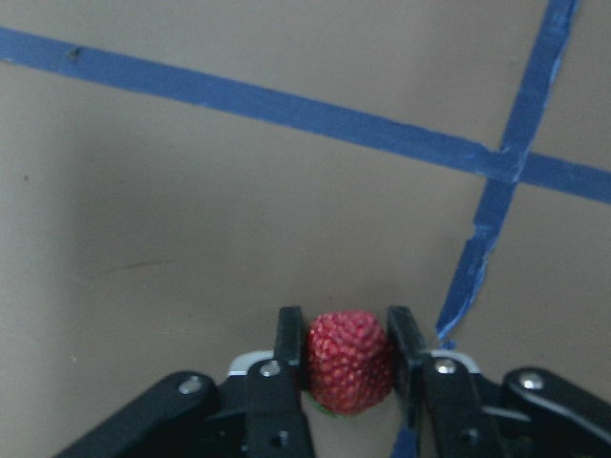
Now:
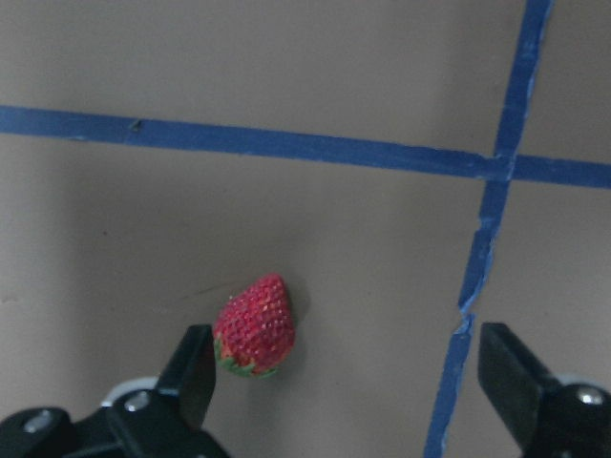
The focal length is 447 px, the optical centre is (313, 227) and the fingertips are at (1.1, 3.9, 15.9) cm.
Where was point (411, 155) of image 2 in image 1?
[399, 134]
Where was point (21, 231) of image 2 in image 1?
out of view
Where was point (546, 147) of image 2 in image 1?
[566, 147]
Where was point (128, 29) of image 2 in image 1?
out of view
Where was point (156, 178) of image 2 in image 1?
[91, 120]
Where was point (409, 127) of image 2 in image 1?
[400, 99]
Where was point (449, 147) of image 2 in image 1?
[446, 131]
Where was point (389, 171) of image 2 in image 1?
[371, 150]
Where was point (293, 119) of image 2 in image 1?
[262, 71]
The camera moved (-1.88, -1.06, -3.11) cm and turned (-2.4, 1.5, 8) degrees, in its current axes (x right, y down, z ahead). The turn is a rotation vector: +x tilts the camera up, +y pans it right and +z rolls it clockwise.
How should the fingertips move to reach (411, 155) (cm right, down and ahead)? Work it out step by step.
Match in image 1: (399, 134)
Lens distortion: small
Corrected for the turn = (399, 134) rotated by (2.4, -1.5, -8) degrees = (373, 104)
Shift in y = 104 − 155 = -51 px
Pixels from centre = 104 − 227 = -123 px
Depth = (focal length × move down − pixels from centre × move ahead) / shift = (447 × (-1.06) − (-123) × (-3.11)) / (-51) = (-473.82 − 382.53) / (-51) = -856.35 / (-51) = 16.8 cm
Right of the camera = (x − centre x) × depth / focal length = (411 − 313) × 16.8 / 447 = 3.7 cm
Down from the camera = (y − centre y) × depth / focal length = (155 − 227) × 16.8 / 447 = -2.7 cm
Offset = (right, down, depth) − fingertips = (3.7, -2.7, 16.8) − (1.1, 3.9, 15.9) = (2.6, -6.6, 0.9) cm
Between the fingers? no
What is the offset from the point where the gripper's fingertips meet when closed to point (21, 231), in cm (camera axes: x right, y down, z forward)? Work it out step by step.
Match in image 1: out of view, so can't triangulate
Depth ≈ 17.1 cm
Right of the camera = (x − centre x) × depth / focal length = (21 − 313) × 17.1 / 447 = -11.2 cm
Down from the camera = (y − centre y) × depth / focal length = (231 − 227) × 17.1 / 447 = 0.2 cm
Offset = (right, down, depth) − fingertips = (-11.2, 0.2, 17.1) − (1.1, 3.9, 15.9) = (-12.3, -3.7, 1.2) cm
Between the fingers? no
